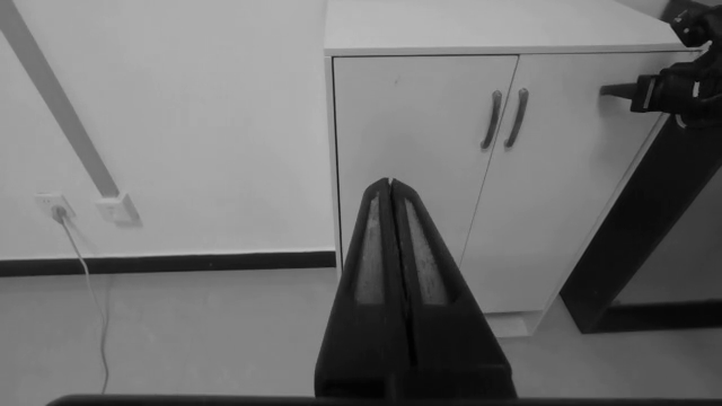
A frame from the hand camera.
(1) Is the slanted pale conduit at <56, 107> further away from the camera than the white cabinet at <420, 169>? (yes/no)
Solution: Yes
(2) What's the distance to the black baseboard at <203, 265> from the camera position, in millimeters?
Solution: 1169 millimeters
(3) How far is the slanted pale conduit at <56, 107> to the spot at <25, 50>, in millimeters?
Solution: 119 millimeters
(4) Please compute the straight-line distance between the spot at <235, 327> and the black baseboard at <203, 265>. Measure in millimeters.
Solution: 241 millimeters
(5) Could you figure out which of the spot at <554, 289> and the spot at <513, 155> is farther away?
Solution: The spot at <554, 289>
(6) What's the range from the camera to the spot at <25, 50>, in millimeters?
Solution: 716 millimeters
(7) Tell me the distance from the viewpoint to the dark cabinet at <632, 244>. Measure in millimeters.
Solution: 817 millimeters
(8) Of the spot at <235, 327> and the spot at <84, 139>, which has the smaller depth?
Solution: The spot at <84, 139>
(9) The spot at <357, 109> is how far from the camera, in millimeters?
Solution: 523 millimeters
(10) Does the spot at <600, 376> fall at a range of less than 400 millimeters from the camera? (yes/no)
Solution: No
